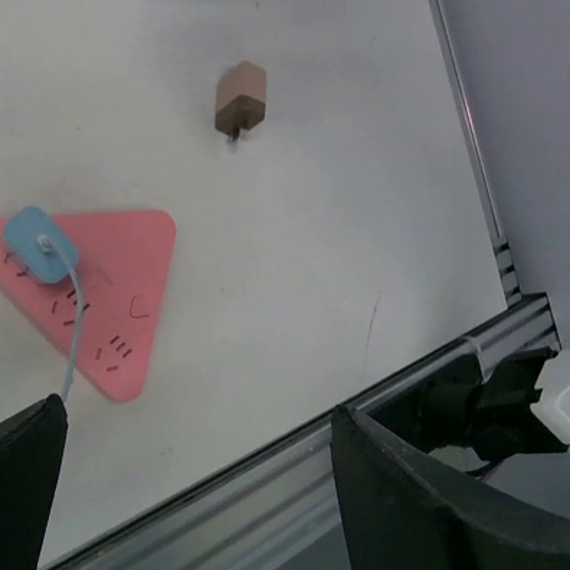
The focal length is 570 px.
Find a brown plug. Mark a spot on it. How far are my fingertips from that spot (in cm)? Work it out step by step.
Where the fingertips would meet: at (197, 414), depth ≈ 14.9 cm
Brown plug: at (239, 92), depth ≈ 44.5 cm
Forward = object depth - fingertip depth = 44.5 - 14.9 = 29.6 cm
Right of the fingertips ≈ 2.2 cm
Down from the fingertips ≈ -22.0 cm
Straight-line distance = √(forward² + right² + down²) = √(29.6² + 2.2² + (-22.0)²) = 36.9 cm
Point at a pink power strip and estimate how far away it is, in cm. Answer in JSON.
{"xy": [124, 246], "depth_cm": 38.0}
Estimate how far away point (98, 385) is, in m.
0.38
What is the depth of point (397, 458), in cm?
10.4
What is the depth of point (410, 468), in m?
0.10
